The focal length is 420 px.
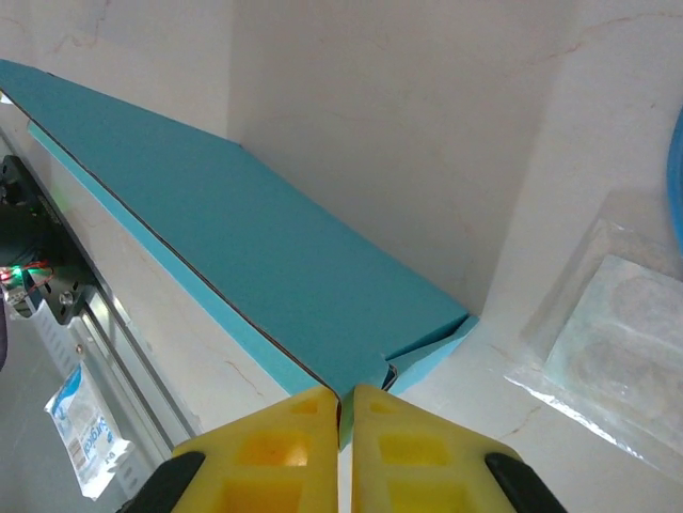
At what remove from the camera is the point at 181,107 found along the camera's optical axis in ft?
1.069

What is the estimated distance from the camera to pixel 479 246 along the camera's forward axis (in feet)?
0.718

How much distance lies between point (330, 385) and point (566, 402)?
0.158m

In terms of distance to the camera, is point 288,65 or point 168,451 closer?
point 288,65

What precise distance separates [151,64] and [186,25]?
4.8 cm

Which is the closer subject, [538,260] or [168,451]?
[538,260]

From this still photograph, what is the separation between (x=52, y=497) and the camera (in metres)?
0.450

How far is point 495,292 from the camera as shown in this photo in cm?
21.6

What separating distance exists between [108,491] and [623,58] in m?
0.517

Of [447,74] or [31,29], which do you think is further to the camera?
[31,29]

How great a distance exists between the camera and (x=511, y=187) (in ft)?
0.689

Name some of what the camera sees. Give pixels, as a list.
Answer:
- paper box (245,246)

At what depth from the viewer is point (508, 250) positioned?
0.212m

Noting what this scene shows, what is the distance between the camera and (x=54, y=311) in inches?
16.49

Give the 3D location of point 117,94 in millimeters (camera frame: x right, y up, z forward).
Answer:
(-196, 143, 367)

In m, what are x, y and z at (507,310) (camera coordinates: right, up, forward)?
(0.086, -0.027, 0.213)

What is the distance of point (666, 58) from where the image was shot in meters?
0.178

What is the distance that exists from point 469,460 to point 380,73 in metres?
0.227
